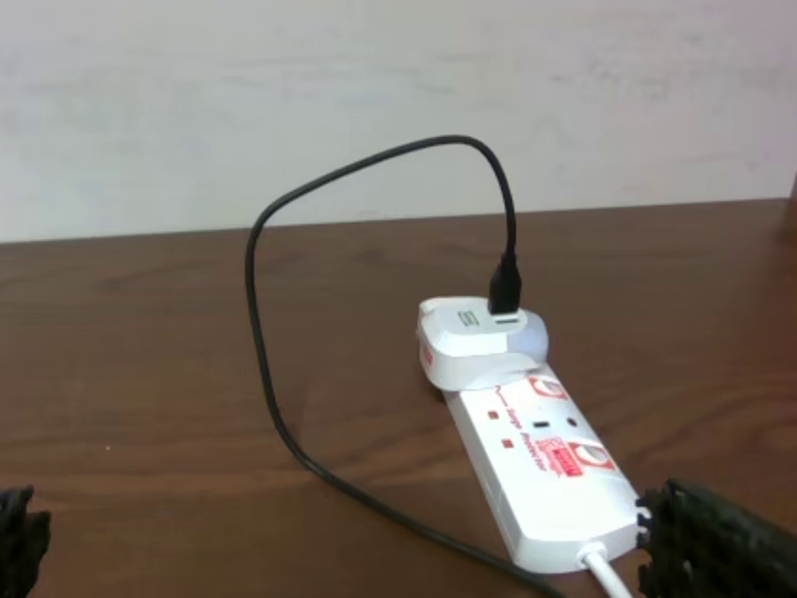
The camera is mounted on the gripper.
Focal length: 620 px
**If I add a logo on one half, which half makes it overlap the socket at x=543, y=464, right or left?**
right

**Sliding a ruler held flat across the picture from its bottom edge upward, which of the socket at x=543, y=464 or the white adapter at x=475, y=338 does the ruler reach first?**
the socket

